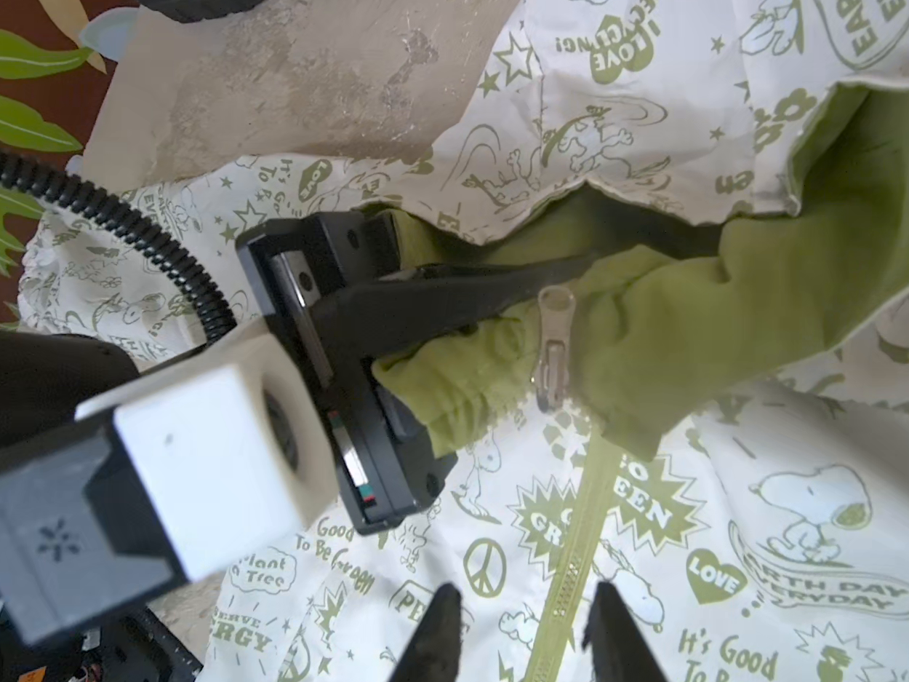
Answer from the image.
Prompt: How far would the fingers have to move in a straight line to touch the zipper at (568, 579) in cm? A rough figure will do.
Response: 20 centimeters

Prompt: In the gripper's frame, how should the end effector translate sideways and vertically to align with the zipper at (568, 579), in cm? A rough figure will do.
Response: 3 centimeters right, 15 centimeters down

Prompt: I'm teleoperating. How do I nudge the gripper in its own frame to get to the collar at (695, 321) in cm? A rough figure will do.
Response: 5 centimeters right, 3 centimeters up, 7 centimeters forward

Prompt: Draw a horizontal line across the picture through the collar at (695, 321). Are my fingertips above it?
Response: no

